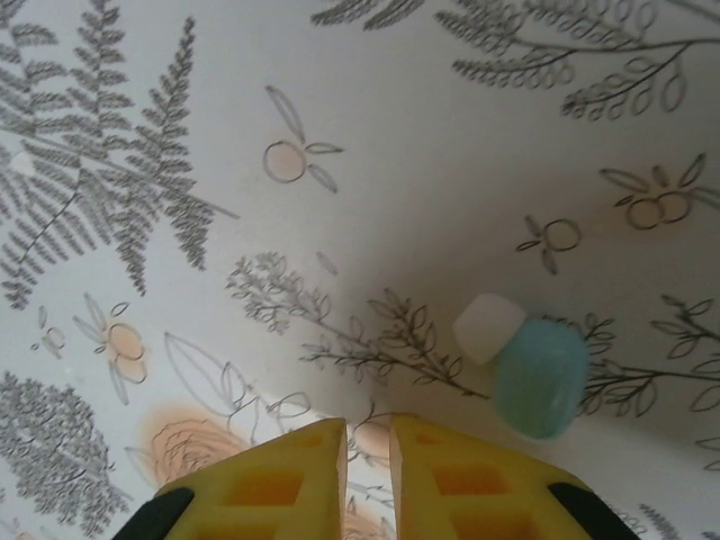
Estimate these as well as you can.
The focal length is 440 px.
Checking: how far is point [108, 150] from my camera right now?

9.5 centimeters

